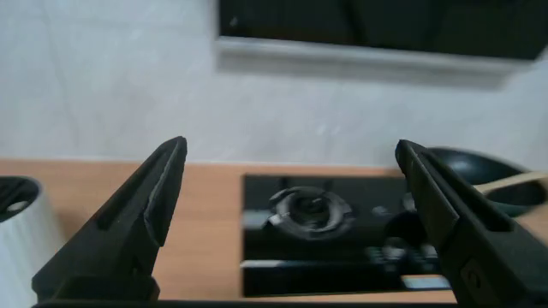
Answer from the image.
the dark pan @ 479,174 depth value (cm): 66.3
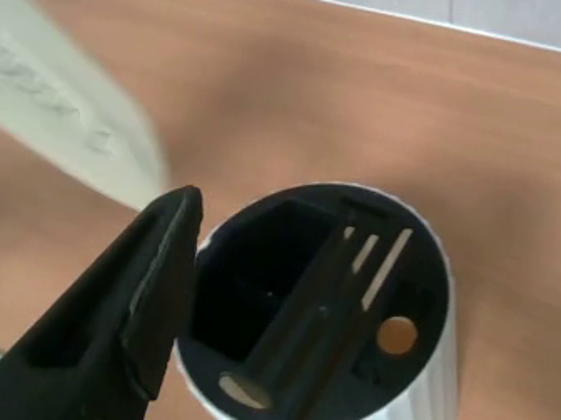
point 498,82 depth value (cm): 61.1
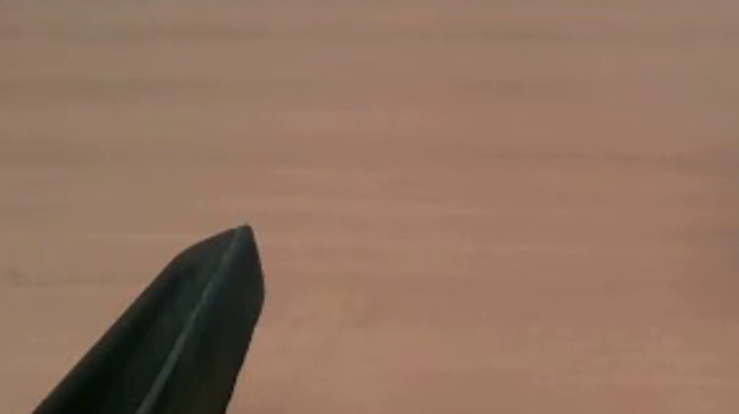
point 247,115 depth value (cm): 65.1
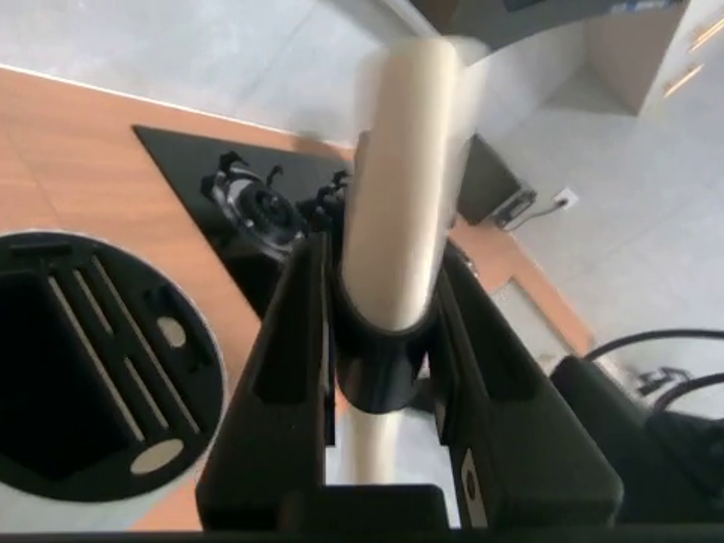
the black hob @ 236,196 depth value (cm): 68.4
